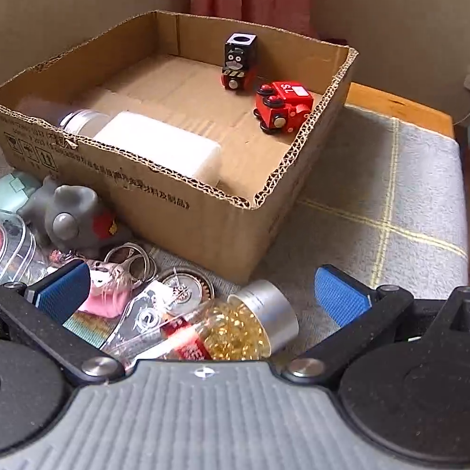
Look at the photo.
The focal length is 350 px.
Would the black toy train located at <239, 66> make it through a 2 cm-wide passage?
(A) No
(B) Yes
(A) No
